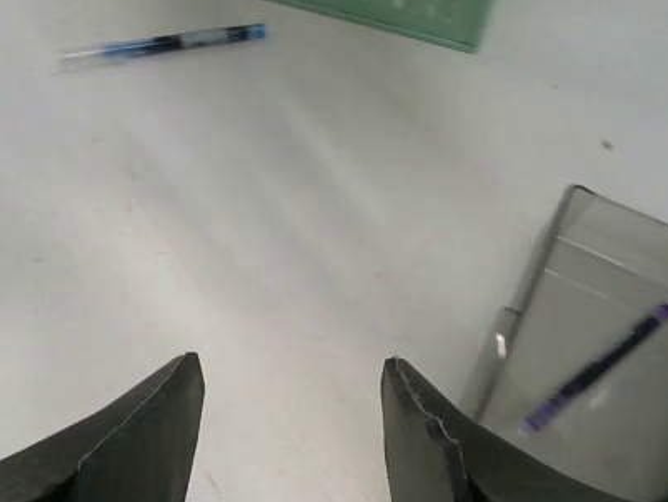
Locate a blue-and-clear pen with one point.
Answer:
[164,45]

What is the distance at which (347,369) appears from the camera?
1.178 feet

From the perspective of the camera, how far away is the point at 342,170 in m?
0.420

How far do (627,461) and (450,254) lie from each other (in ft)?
0.488

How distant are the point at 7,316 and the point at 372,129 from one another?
25.2 cm

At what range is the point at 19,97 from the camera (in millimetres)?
441

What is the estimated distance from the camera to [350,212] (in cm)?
40.6

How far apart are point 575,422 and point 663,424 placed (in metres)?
0.048

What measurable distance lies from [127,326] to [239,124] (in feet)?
0.502

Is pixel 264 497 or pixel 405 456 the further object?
pixel 264 497

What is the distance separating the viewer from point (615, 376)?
0.361 metres

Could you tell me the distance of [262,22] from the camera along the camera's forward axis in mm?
477

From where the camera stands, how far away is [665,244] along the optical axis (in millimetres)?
401

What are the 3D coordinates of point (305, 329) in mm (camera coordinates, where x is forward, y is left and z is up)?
(369, 16, -45)

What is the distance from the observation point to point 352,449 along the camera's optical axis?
33.8 cm

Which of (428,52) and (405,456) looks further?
(428,52)

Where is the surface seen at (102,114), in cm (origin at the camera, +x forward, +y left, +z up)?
(43.6, 15.4, 9.0)
